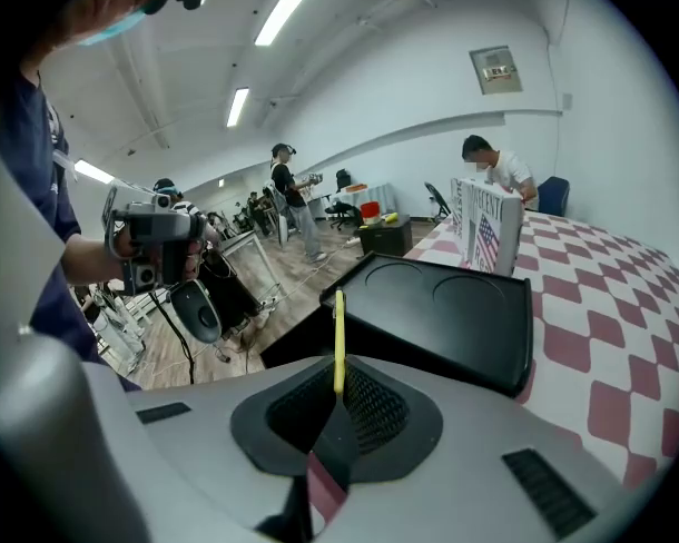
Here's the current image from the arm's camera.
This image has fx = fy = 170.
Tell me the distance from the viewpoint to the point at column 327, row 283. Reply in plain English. Its depth is about 183 cm.
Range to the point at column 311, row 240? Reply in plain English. Maybe 219 cm.
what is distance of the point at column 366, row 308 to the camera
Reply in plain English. Estimated at 20 cm.
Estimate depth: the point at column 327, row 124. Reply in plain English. Its depth is about 257 cm.
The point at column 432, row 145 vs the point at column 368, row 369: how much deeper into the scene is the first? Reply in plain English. Roughly 170 cm farther from the camera.
